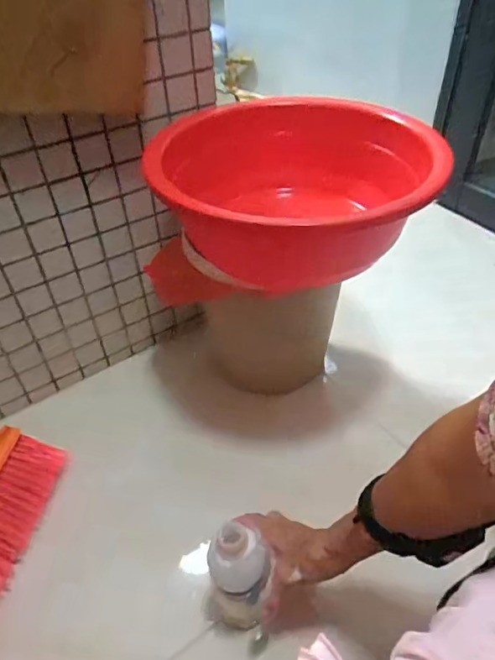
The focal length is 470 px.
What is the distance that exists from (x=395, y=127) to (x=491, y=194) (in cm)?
60.0

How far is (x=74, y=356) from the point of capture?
859 mm

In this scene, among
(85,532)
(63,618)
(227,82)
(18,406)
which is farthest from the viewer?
(227,82)

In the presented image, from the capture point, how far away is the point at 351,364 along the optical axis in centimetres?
89.2

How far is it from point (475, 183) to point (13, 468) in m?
1.163

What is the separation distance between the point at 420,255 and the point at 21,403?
0.899 metres

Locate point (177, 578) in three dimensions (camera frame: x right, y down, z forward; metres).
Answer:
(-0.092, 0.328, 0.627)

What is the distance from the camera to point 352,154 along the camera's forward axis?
2.340ft

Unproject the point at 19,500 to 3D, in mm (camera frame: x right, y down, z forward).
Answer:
(-316, 236, 659)

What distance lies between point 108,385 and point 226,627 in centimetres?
43.2

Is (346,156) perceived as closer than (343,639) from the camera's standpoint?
No

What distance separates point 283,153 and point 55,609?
2.291 ft

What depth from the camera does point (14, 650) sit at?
55.1 cm

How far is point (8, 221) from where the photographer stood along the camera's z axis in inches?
25.63

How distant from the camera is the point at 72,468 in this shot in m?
0.725

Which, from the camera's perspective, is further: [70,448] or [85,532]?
[70,448]

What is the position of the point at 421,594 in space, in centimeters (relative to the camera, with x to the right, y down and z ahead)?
(21.6, 32.9, 59.0)

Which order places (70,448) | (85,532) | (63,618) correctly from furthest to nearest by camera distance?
1. (70,448)
2. (85,532)
3. (63,618)

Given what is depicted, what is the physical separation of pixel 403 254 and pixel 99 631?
92.6cm

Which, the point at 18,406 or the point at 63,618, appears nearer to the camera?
the point at 63,618

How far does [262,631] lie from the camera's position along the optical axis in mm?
586

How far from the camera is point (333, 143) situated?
0.713 metres

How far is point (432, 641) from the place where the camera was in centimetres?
22.2
